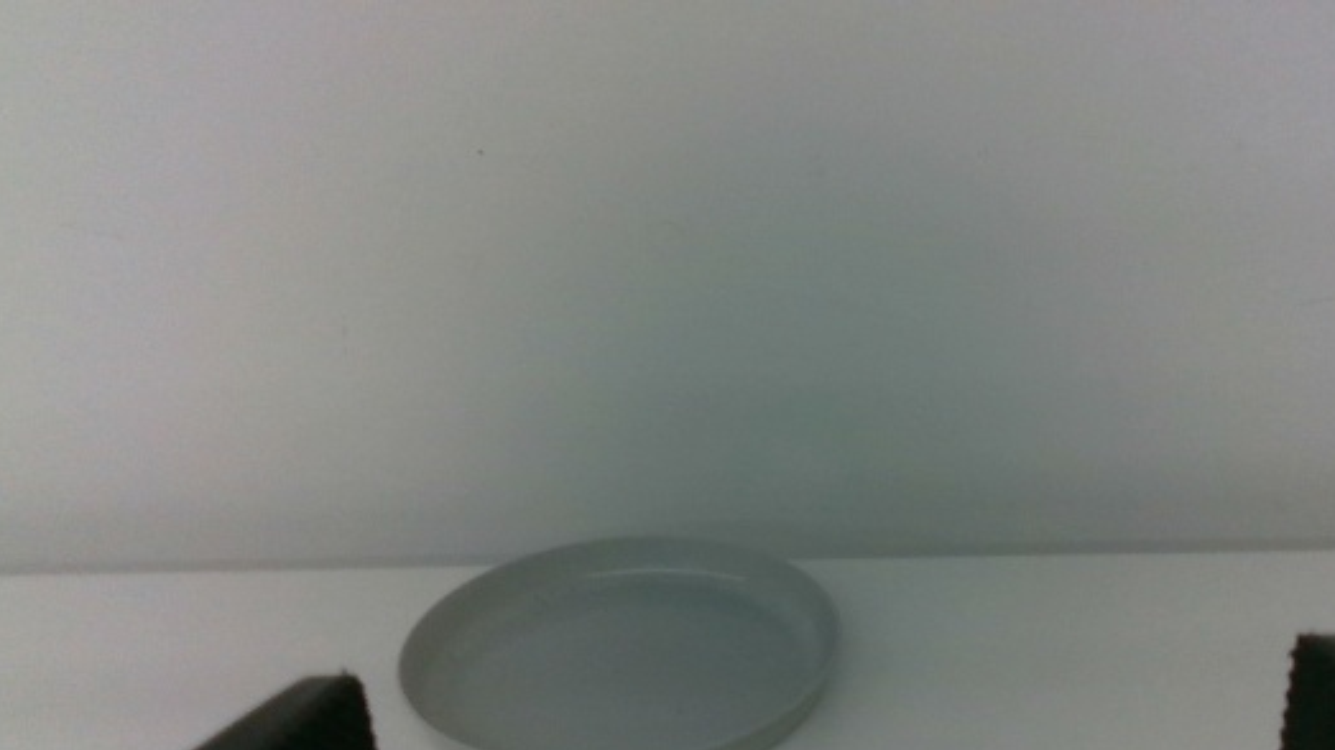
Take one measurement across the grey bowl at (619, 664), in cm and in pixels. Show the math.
Real size ≈ 17.7 cm
Edge pixels: (399, 667), (830, 667)
Apparent size = 830 - 399 = 431 px
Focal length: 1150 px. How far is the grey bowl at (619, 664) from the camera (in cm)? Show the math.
Distance = focal length · real size / apparent size = 1150 · 17.7 / 431 = 47.2 cm
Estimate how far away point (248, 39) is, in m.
0.554
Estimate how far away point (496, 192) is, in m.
0.590
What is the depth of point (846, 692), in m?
0.485
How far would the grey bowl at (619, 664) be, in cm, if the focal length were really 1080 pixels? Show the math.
Distance = focal length · real size / apparent size = 1080 · 17.7 / 431 = 44.4 cm
